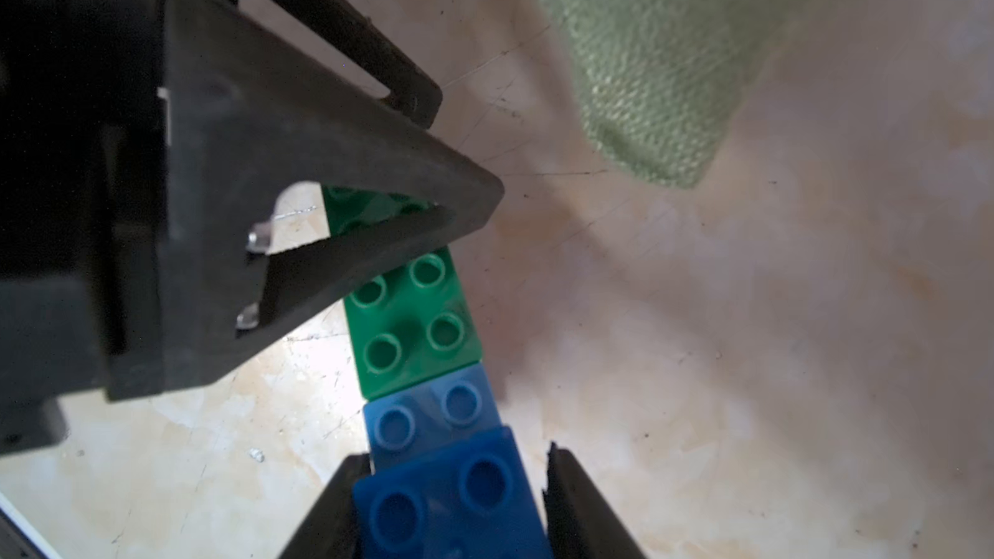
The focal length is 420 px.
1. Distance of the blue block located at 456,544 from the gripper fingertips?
1.6 centimetres
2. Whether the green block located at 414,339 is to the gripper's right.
No
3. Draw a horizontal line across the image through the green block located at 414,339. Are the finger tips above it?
No
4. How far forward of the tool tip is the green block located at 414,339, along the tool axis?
2.4 centimetres
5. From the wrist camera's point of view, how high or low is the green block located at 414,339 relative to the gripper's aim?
Up: 2.1 centimetres
